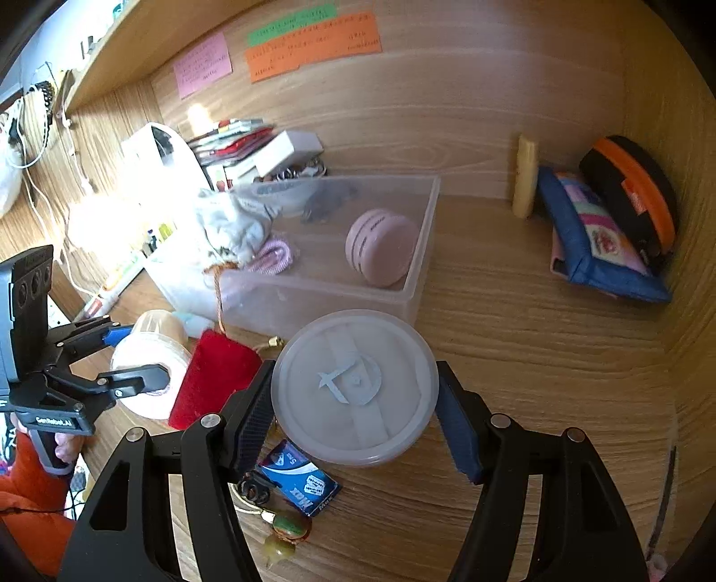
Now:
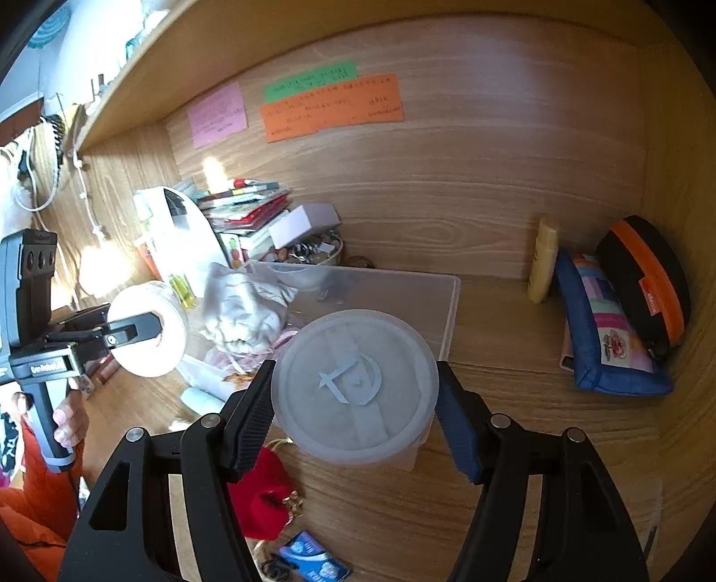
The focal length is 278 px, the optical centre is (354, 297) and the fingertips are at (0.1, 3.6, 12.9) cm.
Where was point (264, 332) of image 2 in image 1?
[247, 240]
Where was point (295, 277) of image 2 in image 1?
[279, 199]
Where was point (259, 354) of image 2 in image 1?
[242, 261]
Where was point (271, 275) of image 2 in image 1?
[256, 197]
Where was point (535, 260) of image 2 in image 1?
[518, 174]
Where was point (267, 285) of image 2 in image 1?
[251, 201]
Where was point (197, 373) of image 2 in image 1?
[180, 294]
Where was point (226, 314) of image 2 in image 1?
[210, 224]
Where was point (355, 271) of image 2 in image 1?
[337, 183]
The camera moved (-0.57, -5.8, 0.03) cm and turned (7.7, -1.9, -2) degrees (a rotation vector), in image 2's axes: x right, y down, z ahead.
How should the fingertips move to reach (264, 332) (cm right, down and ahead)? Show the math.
Match in image 1: (247, 240)
Lens distortion: too large to triangulate
Estimated depth ≈ 25.3 cm
Right of the camera ≈ -8.6 cm
Down from the camera ≈ 3.3 cm
Offset = (right, down, depth) - fingertips = (-8.6, 3.3, 25.3) - (0.1, 3.6, 12.9) = (-8.7, -0.3, 12.4) cm
Between the fingers? no
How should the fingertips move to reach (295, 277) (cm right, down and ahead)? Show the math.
Match in image 1: (279, 199)
Lens distortion: too large to triangulate
Estimated depth ≈ 33.3 cm
Right of the camera = (x - centre x) × depth / focal length = (295 - 354) × 33.3 / 278 = -7.1 cm
Down from the camera = (y - centre y) × depth / focal length = (277 - 297) × 33.3 / 278 = -2.4 cm
Offset = (right, down, depth) - fingertips = (-7.1, -2.4, 33.3) - (0.1, 3.6, 12.9) = (-7.2, -6.0, 20.4) cm
Between the fingers? no
